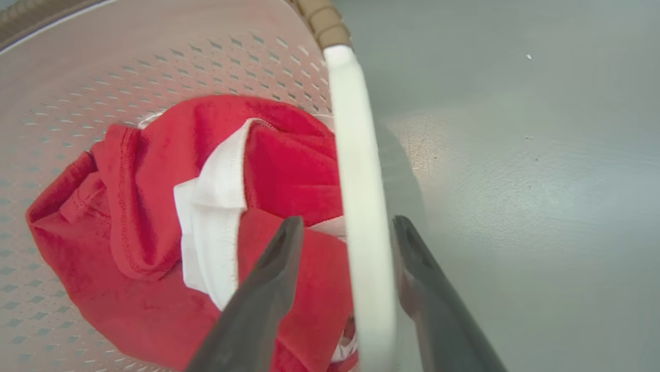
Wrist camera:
> What's the range from the camera to the spot at pixel <313, 160> (cm)? Roughly is fine. Don't use digits.
Twenty centimetres
> Which is the closer of the two, the spot at pixel <151, 235> or the spot at pixel <196, 27>?
The spot at pixel <196, 27>
> How far does the spot at pixel <295, 181> lie from the point of view of this shot (cm)? Roughly is fine. Don't use digits.
Twenty centimetres
> What is the distance between the camera and the spot at pixel <283, 86> (cm)? Roughly is fine. Don't use digits.
Twenty-one centimetres
> What depth would a depth sensor at the camera report for the spot at pixel <54, 163> (cm)? Roughly is fine. Don't use digits.
Twenty-four centimetres
